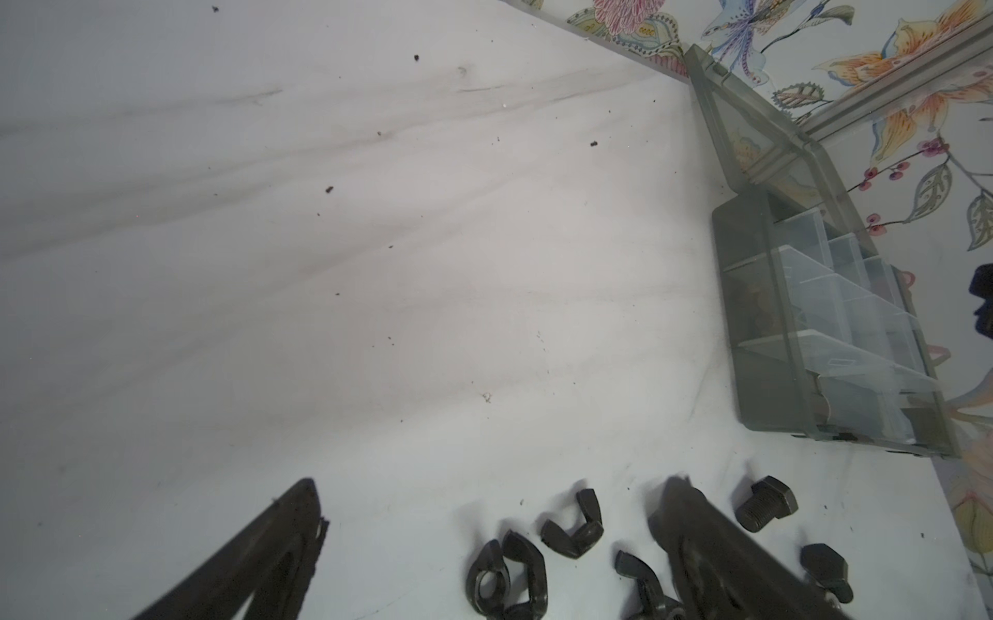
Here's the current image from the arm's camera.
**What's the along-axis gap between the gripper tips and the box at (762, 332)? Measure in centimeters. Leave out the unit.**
16.9

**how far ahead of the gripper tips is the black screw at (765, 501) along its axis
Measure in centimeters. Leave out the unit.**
9.5

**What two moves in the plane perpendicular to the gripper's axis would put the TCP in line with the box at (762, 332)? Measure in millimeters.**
right: 211, down: 54

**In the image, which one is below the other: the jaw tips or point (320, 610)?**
point (320, 610)

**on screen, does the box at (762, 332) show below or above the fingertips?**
above

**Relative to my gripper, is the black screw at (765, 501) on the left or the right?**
right

